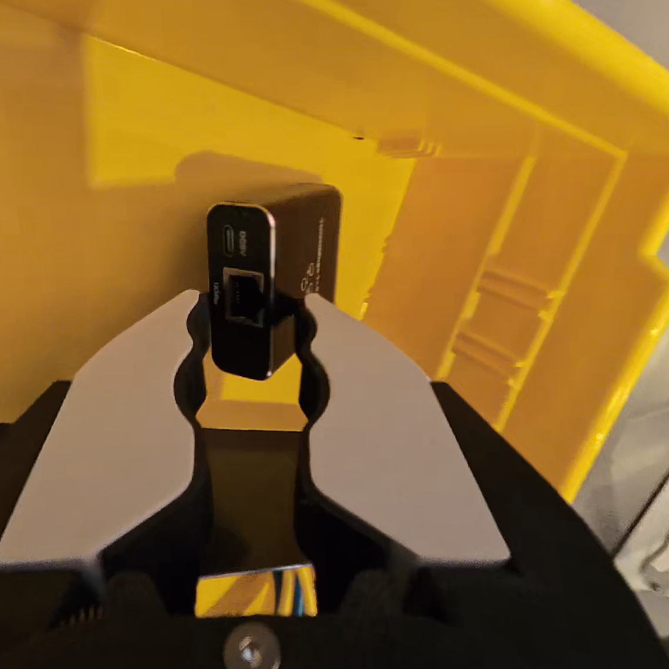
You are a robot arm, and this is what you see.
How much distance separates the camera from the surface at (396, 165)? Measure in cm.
The camera is 19.5 centimeters from the surface at (396, 165).
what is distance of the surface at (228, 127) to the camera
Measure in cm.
About 15.6 centimeters.
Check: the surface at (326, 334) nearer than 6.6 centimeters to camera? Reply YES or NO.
NO
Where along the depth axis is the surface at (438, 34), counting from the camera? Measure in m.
Somewhere near 0.093 meters.
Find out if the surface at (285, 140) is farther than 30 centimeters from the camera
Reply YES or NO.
NO
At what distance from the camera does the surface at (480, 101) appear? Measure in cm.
Maybe 12.2 centimeters.
